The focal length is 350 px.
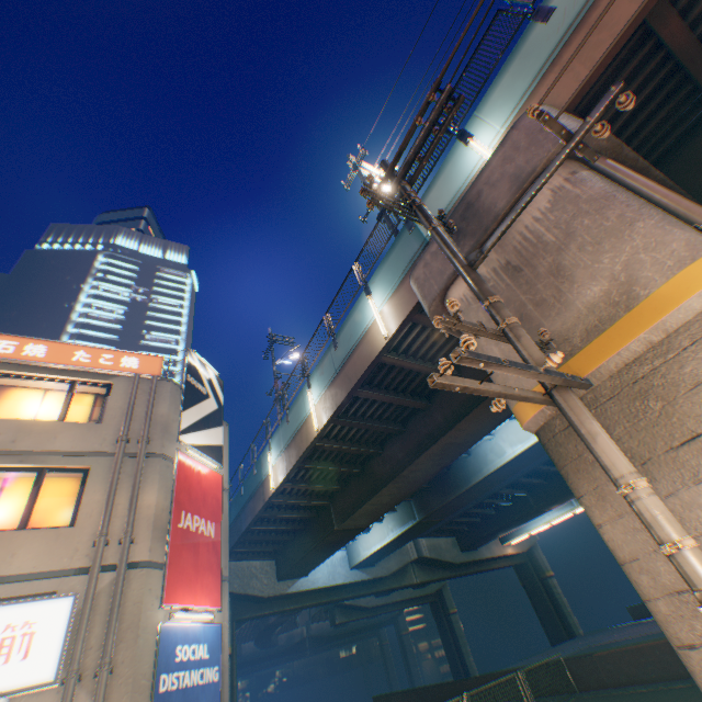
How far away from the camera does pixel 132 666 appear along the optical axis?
7.61 meters

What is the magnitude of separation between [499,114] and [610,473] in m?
8.20

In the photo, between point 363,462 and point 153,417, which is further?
point 363,462

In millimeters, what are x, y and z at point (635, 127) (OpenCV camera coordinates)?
(5965, -4678, 7355)

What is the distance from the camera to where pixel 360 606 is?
38.2 metres

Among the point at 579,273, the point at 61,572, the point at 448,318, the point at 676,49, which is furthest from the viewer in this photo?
the point at 61,572

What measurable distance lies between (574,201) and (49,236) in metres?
68.1

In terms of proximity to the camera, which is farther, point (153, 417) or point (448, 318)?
point (153, 417)

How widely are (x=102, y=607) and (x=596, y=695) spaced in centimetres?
1481

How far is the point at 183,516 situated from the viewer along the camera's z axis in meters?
10.7

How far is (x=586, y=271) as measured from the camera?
501cm

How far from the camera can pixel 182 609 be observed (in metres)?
9.77

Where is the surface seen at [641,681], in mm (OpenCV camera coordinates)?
(8834, 10070, 10688)

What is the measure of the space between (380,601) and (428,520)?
85.2 feet

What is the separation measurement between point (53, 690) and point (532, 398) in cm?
1044

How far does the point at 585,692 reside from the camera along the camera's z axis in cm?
1167

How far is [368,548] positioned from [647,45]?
26085 mm

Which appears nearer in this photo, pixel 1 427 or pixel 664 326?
pixel 664 326

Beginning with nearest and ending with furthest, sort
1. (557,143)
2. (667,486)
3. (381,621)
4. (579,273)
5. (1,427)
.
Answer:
(667,486), (579,273), (557,143), (1,427), (381,621)

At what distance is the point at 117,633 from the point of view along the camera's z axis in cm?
784

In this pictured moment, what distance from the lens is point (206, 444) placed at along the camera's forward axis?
13.3 metres

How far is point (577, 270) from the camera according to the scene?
5.12 metres

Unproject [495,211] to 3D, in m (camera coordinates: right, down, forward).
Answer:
(2.69, -2.60, 6.54)
